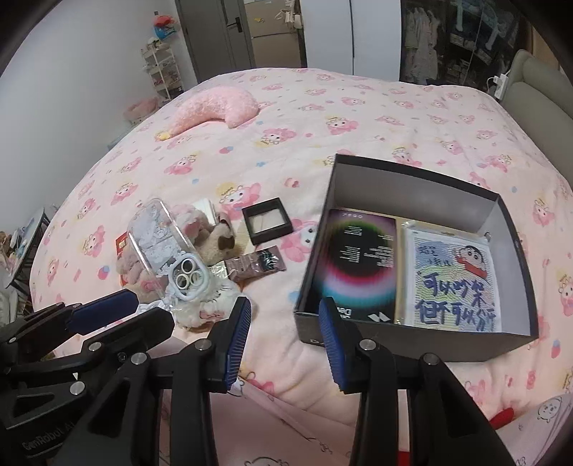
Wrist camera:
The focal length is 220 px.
Question: Depth to point 359,162, please. Give it in cm.
Answer: Somewhere near 29.2 cm.

Question: is point 175,362 more distant from the lens than point 189,274
Answer: Nope.

Question: Estimate depth: the whole box at 411,186. Give it in cm.
Answer: I'd estimate 28.9 cm.

